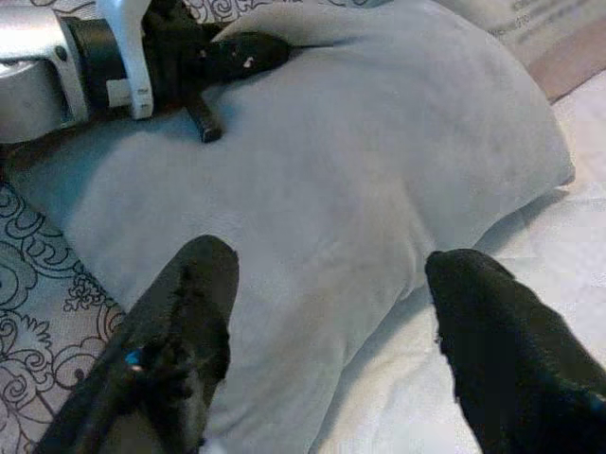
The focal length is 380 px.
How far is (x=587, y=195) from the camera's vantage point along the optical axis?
39.4 centimetres

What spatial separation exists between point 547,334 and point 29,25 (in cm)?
25.7

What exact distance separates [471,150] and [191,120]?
0.20m

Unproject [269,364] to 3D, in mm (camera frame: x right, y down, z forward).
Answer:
(-16, 75, 207)

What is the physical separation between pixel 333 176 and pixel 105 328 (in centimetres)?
18.3

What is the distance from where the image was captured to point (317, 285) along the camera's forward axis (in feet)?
0.71

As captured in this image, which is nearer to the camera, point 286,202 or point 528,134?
point 286,202

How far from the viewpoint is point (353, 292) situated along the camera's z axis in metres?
0.23

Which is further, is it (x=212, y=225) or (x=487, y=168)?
(x=487, y=168)

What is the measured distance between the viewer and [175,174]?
236 mm

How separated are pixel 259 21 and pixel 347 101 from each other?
79 mm

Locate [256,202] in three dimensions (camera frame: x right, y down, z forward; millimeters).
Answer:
(-26, -13, 227)

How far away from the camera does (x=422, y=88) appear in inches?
10.70

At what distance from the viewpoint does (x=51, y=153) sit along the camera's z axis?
9.97 inches

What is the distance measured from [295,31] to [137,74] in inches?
4.44

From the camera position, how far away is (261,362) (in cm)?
20.5

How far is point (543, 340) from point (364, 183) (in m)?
0.18

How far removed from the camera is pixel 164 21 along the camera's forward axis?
0.23 meters

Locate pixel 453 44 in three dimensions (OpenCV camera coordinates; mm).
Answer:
(114, -135, 289)

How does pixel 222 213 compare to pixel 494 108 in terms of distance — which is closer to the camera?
pixel 222 213

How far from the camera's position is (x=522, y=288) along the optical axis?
78mm
